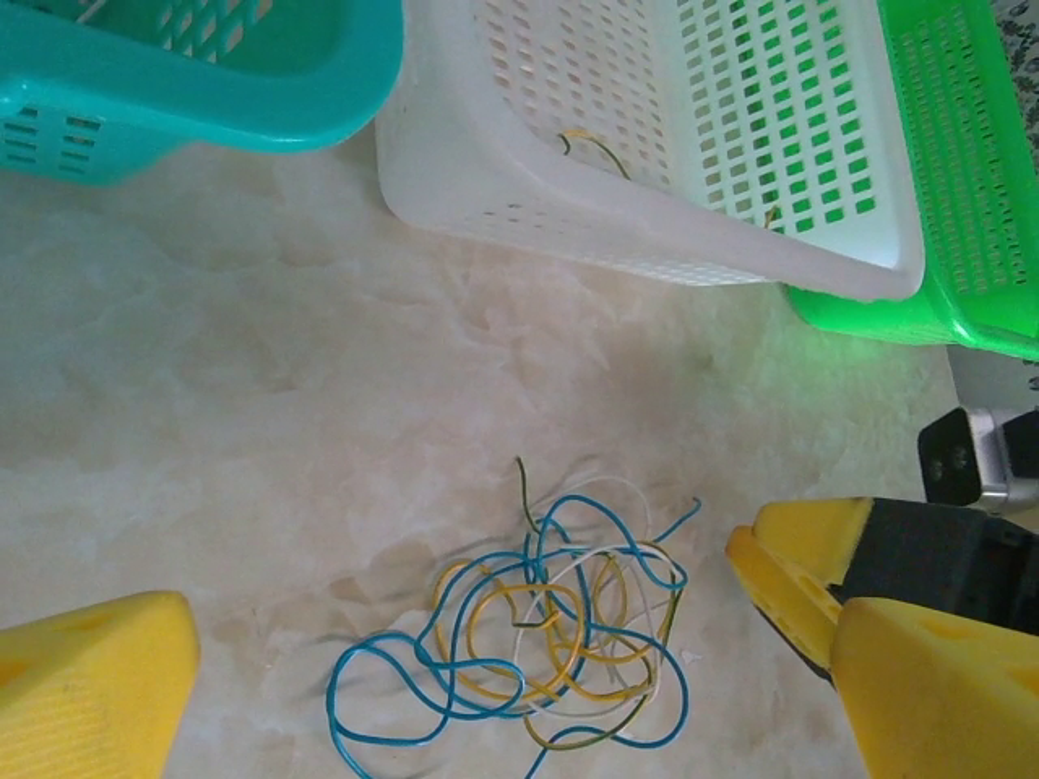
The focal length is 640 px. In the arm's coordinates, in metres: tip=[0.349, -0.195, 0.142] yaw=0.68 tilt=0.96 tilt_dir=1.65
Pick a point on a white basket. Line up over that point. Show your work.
White basket: at (749, 112)
Where the gripper would land: (244, 603)
Gap right in the picture ~ 0.215 m
Gap up in the picture ~ 0.250 m
Picture right, in the arm's axes = (cos(yaw), sin(yaw)) = (cos(0.68), sin(0.68)) = (0.778, 0.629)
Picture up, in the arm's axes = (-sin(yaw), cos(yaw)) = (-0.629, 0.778)
Move = gap right * picture right + gap up * picture up = 0.215 * (0.778, 0.629) + 0.250 * (-0.629, 0.778) = (0.010, 0.330) m
New position = tip + move = (0.349, -0.195) + (0.010, 0.330) = (0.359, 0.135) m
Distance to move = sqrt(0.010**2 + 0.330**2) = 0.330 m
Lined up before the move (within 0.02 m)? 0.330 >= 0.02, so no
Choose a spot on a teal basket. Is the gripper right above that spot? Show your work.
Teal basket: at (109, 81)
Where the gripper would land: (244, 603)
Gap right in the picture ~ -0.061 m
Gap up in the picture ~ 0.077 m
Picture right, in the arm's axes = (cos(yaw), sin(yaw)) = (cos(0.68), sin(0.68)) = (0.778, 0.629)
Picture up, in the arm's axes = (-sin(yaw), cos(yaw)) = (-0.629, 0.778)
Move = gap right * picture right + gap up * picture up = -0.061 * (0.778, 0.629) + 0.077 * (-0.629, 0.778) = (-0.096, 0.022) m
New position = tip + move = (0.349, -0.195) + (-0.096, 0.022) = (0.253, -0.173) m
Distance to move = sqrt((-0.096)**2 + 0.022**2) = 0.098 m
Lined up (within 0.02 m)? 0.098 >= 0.02, so no
